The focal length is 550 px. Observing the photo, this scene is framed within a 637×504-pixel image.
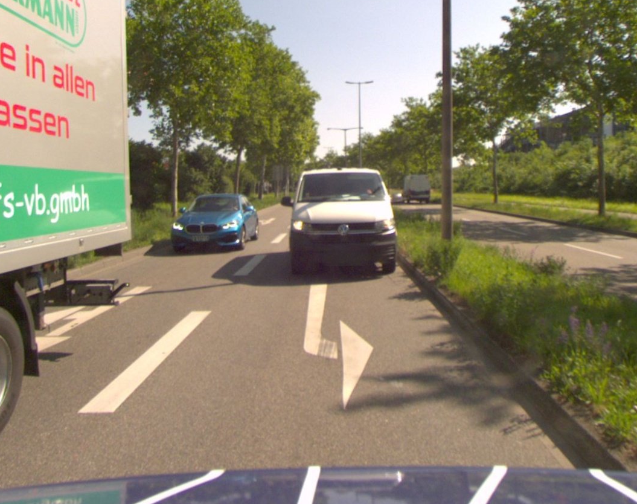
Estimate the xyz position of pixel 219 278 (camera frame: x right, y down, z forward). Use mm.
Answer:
(-1876, 468, 10338)

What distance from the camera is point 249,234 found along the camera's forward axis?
15.0 meters

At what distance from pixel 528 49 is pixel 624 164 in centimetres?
2744

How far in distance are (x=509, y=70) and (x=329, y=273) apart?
1621cm

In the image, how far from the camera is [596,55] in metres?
20.6

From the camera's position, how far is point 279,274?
10738 millimetres

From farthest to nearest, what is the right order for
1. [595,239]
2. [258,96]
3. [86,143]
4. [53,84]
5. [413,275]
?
[258,96], [595,239], [413,275], [86,143], [53,84]

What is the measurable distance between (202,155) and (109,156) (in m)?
55.8

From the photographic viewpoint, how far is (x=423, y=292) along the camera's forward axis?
8.28m

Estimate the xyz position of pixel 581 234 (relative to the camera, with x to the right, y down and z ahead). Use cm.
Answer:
(901, -65, 1908)

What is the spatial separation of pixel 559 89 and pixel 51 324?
2621 cm

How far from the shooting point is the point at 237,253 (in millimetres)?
13968

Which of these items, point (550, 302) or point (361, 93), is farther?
point (361, 93)

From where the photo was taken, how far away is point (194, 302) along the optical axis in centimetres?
842

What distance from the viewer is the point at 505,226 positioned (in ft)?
74.1

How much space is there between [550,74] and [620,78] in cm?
341

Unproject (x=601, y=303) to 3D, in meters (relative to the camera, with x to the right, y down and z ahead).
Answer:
(3.31, 0.58, 6.60)

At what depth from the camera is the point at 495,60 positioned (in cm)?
2439

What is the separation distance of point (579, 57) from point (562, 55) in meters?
0.66

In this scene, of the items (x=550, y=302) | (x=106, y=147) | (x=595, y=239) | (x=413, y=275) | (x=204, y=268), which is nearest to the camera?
(x=106, y=147)

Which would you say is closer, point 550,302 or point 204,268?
point 550,302

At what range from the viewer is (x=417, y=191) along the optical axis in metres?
48.1

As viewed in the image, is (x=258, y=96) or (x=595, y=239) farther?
(x=258, y=96)
